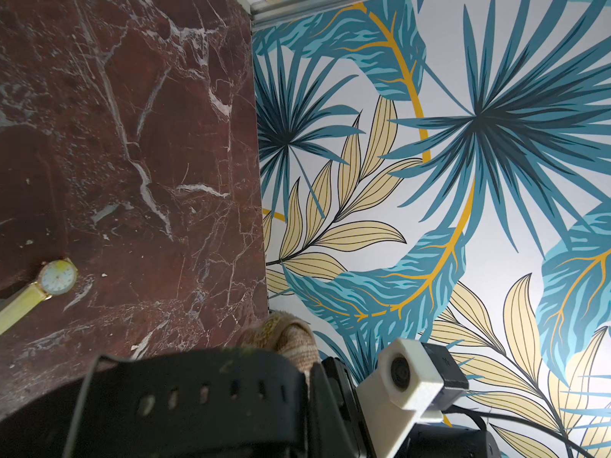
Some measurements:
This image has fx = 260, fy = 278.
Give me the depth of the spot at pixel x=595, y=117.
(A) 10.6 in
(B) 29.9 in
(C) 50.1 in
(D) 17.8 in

(D) 17.8 in

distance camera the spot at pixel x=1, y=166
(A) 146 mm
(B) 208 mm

(B) 208 mm

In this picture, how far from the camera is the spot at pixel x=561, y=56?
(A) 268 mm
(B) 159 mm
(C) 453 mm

(C) 453 mm

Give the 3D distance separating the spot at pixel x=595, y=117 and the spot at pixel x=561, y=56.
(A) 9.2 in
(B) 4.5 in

(B) 4.5 in

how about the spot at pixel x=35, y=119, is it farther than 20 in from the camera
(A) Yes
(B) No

(B) No

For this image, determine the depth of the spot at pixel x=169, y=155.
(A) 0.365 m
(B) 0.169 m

(A) 0.365 m

